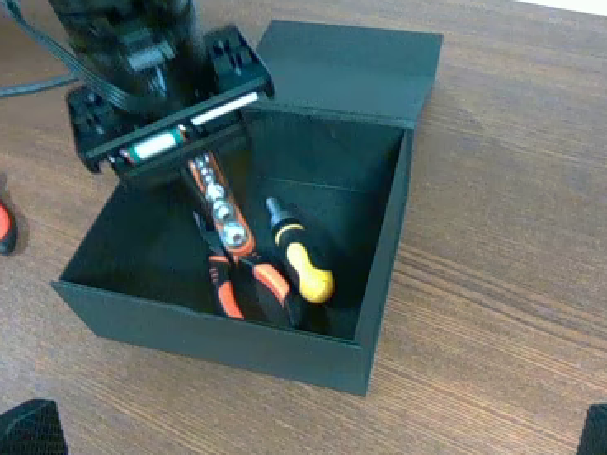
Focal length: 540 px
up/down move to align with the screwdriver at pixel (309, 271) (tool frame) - Down: 115 mm.
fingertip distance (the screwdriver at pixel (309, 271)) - 293 mm.
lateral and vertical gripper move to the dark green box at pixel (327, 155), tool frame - Right: 3 mm; down: 54 mm.
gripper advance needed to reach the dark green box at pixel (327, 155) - 357 mm.
